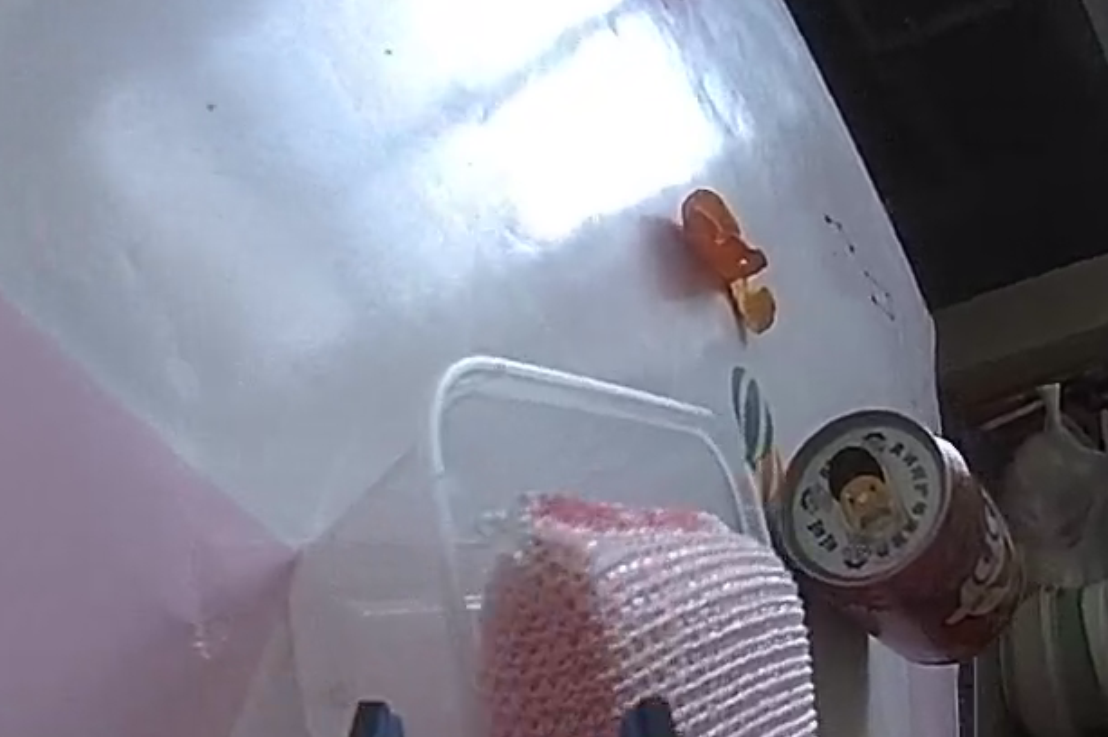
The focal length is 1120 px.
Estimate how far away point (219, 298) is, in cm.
18.5
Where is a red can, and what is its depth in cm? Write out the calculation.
Location: (892, 535)
Endpoints: (850, 615), (958, 452)
Size in the image = √((958 - 850)² + (615 - 452)²) = 196 px
True size ≈ 6.0 cm
Depth = focal length × true size / size in the image = 1120 × 6.0 / 196 = 34.3 cm
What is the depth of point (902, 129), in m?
1.51
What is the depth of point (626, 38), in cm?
36.8
